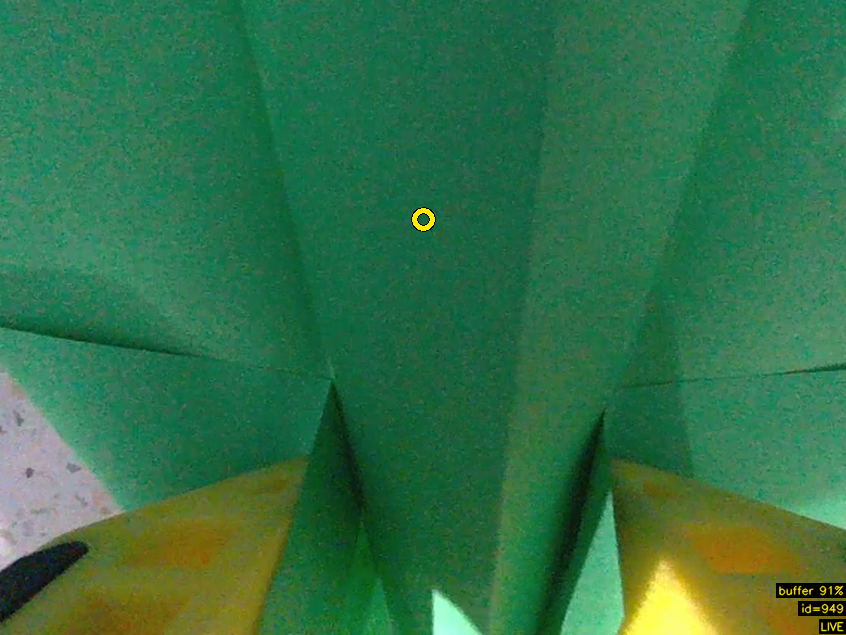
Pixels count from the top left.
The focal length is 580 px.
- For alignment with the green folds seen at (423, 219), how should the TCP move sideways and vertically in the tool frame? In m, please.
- 0.005 metres left, 0.048 metres up
